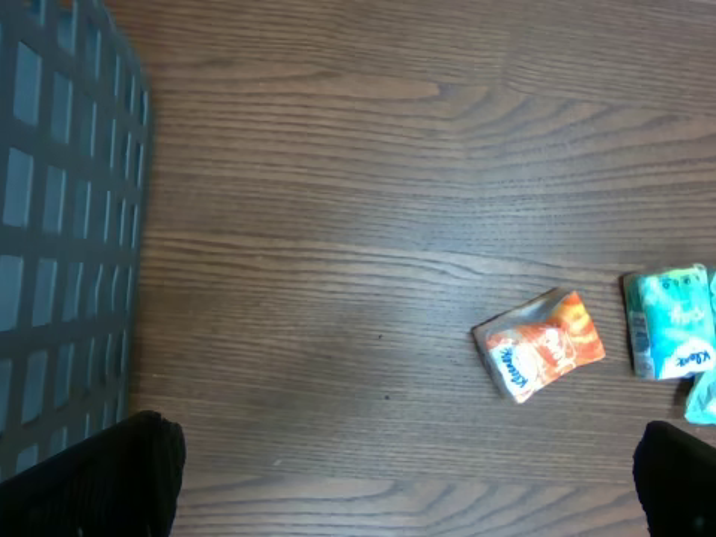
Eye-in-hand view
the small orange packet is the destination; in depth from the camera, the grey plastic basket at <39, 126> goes farther
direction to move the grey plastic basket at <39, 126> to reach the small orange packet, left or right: right
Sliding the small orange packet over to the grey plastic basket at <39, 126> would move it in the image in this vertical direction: up.
